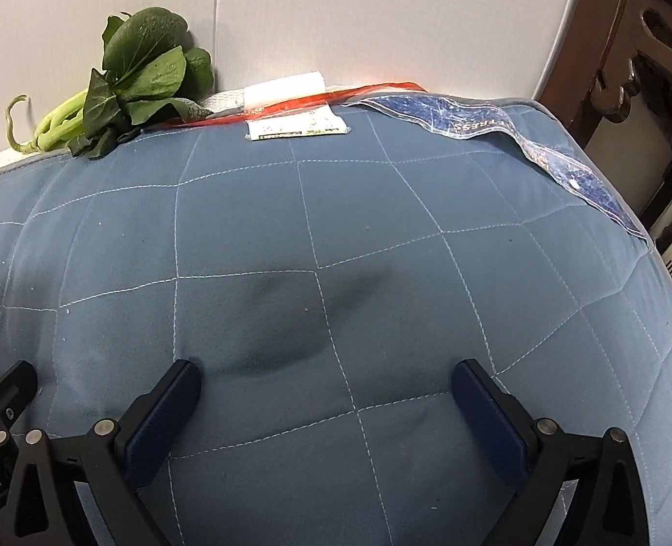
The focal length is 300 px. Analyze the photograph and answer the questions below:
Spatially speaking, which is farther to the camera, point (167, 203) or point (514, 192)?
point (514, 192)

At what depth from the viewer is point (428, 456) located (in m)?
0.087

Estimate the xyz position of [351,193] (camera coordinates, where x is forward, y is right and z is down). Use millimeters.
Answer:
(161, 9, -43)

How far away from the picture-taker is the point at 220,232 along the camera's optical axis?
5.31 inches

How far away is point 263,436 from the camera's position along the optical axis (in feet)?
0.286

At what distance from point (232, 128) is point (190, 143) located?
34 mm

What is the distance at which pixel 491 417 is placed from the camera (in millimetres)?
75

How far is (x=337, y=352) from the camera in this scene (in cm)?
10.9

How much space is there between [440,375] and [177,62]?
0.854 ft

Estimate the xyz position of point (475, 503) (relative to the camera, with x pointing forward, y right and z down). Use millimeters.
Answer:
(75, 51, 82)

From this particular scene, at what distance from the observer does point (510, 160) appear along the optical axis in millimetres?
199

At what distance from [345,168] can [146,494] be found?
0.190 metres

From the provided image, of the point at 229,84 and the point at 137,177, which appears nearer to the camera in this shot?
the point at 137,177

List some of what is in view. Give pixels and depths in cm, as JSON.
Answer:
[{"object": "white label", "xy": [292, 127], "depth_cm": 19.0}, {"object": "mattress", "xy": [341, 200], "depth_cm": 15.7}, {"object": "greens", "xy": [117, 98], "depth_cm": 15.3}, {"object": "blue printed plastic bag", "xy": [509, 128], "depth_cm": 19.5}]

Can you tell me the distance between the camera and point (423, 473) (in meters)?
0.083

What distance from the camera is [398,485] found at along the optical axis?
80 mm

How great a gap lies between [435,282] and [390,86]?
0.223m

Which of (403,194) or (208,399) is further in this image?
(403,194)
